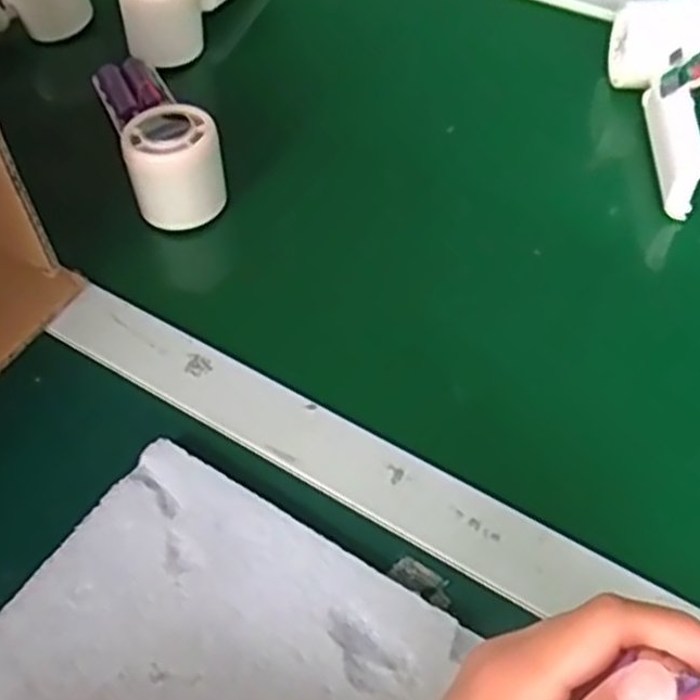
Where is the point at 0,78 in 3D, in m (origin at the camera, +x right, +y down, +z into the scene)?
(-0.274, -0.213, 0.666)

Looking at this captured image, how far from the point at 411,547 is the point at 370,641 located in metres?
0.054

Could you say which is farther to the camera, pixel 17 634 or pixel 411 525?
pixel 411 525

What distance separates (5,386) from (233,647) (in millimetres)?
198

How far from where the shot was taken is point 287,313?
730mm

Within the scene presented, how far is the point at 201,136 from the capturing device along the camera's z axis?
49.8 centimetres

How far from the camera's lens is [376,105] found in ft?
2.252

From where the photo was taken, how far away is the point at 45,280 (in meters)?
0.485

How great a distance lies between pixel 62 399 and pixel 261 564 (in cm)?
14.6

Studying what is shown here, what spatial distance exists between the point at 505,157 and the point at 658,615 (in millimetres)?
535

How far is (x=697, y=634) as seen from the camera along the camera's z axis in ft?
0.842

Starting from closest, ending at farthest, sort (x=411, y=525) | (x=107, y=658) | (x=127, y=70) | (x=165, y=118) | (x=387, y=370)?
(x=107, y=658)
(x=411, y=525)
(x=165, y=118)
(x=127, y=70)
(x=387, y=370)

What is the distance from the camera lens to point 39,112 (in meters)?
0.692

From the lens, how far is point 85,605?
1.202 ft

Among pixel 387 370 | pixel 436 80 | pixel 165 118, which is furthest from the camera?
pixel 387 370

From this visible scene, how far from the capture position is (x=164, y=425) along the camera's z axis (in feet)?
1.403

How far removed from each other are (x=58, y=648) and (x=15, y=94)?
481 millimetres

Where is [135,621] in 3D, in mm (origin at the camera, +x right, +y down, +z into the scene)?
(-93, 118, 362)

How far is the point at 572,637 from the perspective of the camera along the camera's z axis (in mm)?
255

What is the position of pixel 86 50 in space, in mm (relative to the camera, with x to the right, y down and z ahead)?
(-210, -238, 681)

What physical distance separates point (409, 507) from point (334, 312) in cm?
36.8

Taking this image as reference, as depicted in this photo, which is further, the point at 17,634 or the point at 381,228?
the point at 381,228

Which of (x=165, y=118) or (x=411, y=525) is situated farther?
(x=165, y=118)
